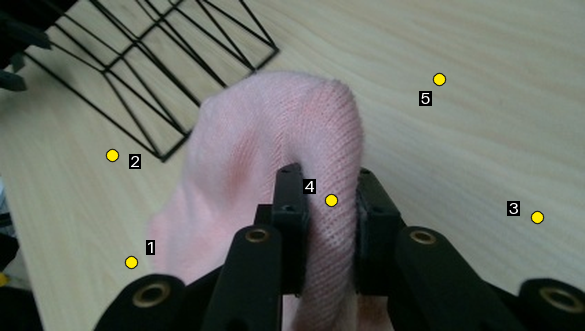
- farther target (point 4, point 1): Point 1
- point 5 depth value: 23.0 cm
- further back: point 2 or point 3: Point 2
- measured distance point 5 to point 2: 32.3 cm
